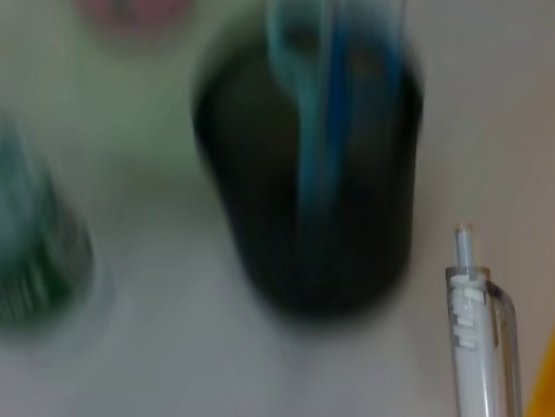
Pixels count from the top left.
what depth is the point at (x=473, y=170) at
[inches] About 14.8 inches
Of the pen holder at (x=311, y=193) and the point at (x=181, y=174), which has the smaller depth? The pen holder at (x=311, y=193)
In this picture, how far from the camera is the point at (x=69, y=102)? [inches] About 16.4 inches
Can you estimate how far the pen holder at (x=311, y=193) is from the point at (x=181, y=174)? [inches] About 5.5 inches
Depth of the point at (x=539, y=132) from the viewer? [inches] About 15.1 inches
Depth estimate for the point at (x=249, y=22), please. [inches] About 16.9 inches
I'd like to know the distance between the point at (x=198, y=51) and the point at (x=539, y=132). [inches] About 7.4 inches
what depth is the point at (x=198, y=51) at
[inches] About 16.7 inches
